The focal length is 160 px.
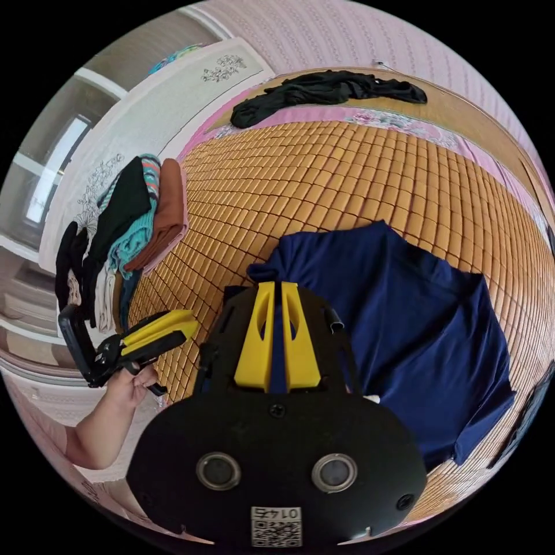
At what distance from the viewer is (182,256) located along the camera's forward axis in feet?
1.126

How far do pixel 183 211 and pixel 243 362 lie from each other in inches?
15.31

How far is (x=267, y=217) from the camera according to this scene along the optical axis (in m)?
0.258

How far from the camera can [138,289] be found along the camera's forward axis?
43.7 centimetres

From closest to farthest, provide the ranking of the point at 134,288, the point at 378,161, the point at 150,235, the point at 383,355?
the point at 383,355
the point at 378,161
the point at 150,235
the point at 134,288

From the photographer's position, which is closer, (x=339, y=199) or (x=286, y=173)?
(x=339, y=199)

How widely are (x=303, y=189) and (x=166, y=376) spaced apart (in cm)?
48.9

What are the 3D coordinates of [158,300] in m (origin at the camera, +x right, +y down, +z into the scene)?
(-0.313, 0.047, 0.353)

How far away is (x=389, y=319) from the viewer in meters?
0.161

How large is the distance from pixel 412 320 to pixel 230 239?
30.6cm

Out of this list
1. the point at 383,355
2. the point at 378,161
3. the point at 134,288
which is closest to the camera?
the point at 383,355

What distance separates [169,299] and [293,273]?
0.305 metres

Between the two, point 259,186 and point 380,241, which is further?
point 259,186

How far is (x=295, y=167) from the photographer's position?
0.263 m

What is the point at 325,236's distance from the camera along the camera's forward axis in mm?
203

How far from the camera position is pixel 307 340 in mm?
74

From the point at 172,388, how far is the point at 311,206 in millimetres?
469

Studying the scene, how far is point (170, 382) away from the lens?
11.20 inches

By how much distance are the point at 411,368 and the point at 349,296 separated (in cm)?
12.1

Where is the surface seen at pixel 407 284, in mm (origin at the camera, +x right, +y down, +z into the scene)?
(156, 2, 157)

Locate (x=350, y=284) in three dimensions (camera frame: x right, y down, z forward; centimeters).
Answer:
(8.7, 0.2, 18.2)

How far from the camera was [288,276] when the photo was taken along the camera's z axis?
209mm

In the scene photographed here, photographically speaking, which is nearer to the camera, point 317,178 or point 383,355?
point 383,355
